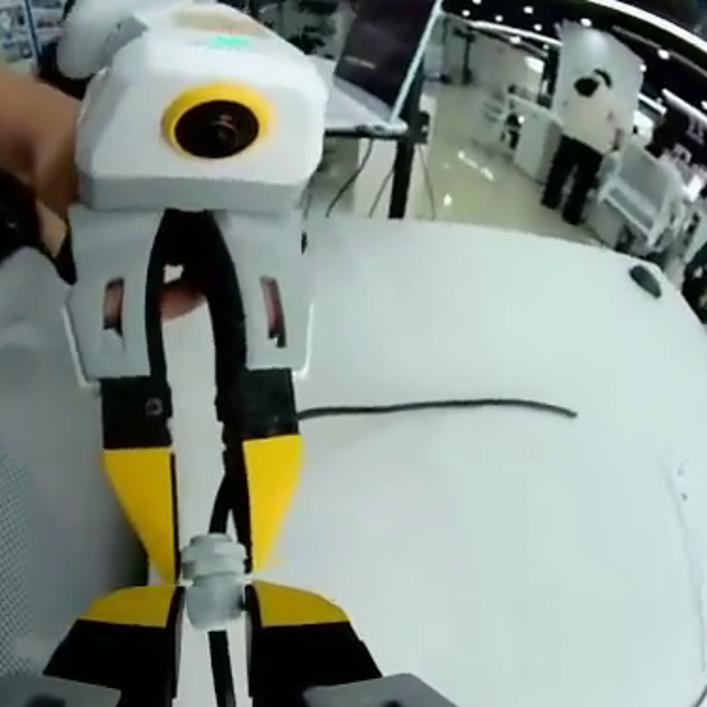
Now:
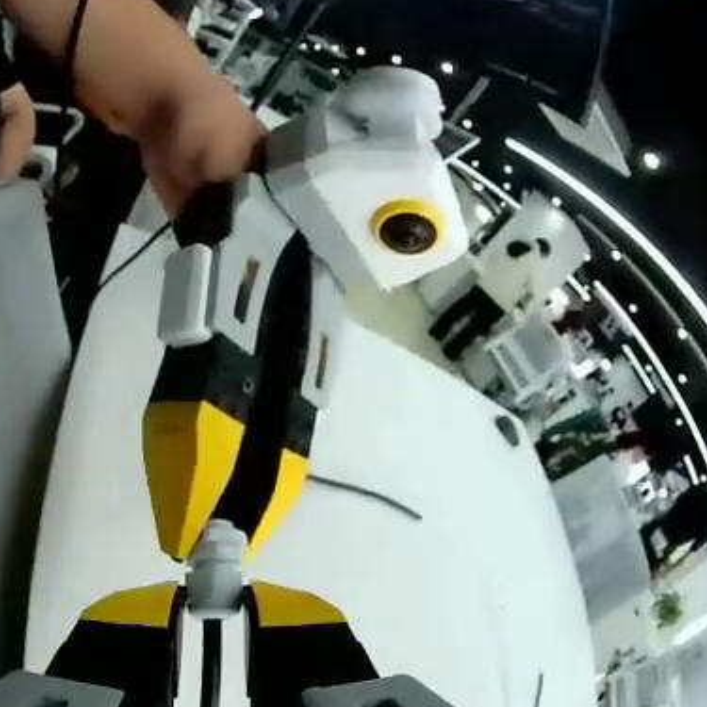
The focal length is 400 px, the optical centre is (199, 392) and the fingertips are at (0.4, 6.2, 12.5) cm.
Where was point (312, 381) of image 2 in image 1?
[266, 346]
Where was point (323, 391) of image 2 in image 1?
[291, 347]
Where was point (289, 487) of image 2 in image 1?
[275, 476]
